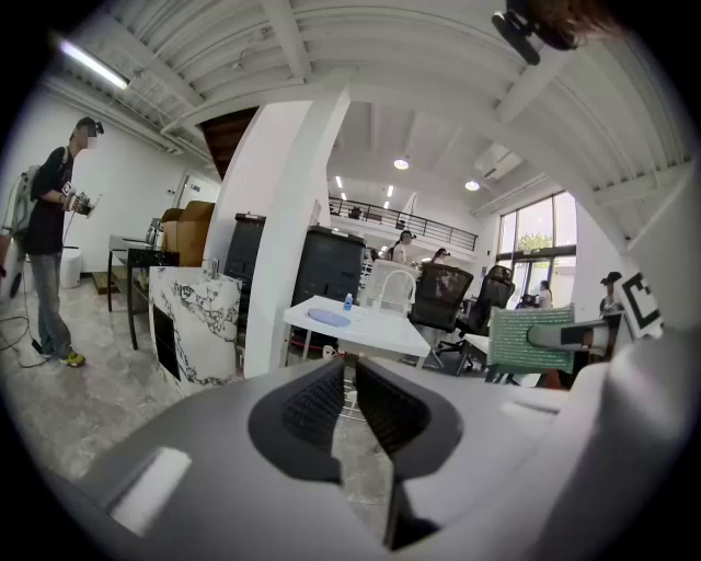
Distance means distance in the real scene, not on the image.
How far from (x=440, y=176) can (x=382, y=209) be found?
8.995ft

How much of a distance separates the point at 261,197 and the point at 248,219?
0.62 metres

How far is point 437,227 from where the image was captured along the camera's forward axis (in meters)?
6.20

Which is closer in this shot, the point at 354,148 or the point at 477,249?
the point at 354,148

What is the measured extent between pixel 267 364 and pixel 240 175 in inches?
69.22

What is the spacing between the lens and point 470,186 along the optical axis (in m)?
5.07

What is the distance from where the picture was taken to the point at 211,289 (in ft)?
2.50

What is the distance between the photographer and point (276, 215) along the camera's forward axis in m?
0.98

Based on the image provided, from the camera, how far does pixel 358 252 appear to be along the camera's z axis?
1356mm

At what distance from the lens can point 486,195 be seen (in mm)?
5185

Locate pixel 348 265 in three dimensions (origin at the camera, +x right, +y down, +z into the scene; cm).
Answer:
(-3.8, -10.7, 133.6)

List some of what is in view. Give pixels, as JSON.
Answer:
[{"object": "plate", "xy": [330, 317]}, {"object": "person", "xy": [49, 242]}]

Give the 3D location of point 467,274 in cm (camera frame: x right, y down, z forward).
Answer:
(100.8, -3.8, 129.2)

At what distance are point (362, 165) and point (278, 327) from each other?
640.9cm

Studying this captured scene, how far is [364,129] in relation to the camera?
4337 millimetres

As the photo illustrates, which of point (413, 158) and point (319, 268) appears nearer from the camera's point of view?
point (319, 268)

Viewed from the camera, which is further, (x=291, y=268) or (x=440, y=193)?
(x=440, y=193)

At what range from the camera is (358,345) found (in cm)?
76.2
